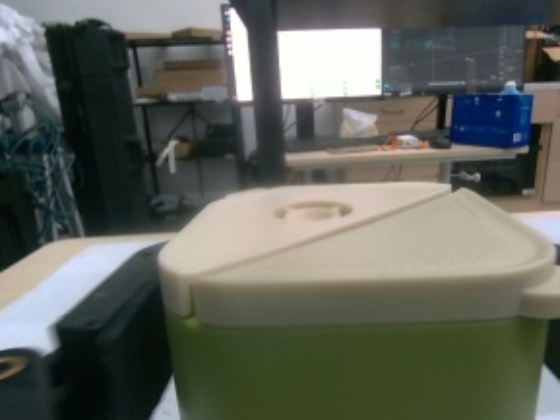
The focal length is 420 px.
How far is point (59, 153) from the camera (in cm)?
196.1
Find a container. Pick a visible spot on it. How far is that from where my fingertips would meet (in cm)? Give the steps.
Where the fingertips would meet: at (350, 261), depth ≈ 11.4 cm
Container: at (489, 115), depth ≈ 133.5 cm
Ahead = object depth − fingertip depth = 133.5 − 11.4 = 122.1 cm
Right of the fingertips ≈ 54.5 cm
Down from the fingertips ≈ -38.4 cm
Distance = √(ahead² + right² + down²) = √(122.1² + 54.5² + (-38.4)²) = 139.1 cm
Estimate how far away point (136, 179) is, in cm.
227.5
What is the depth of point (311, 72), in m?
1.59
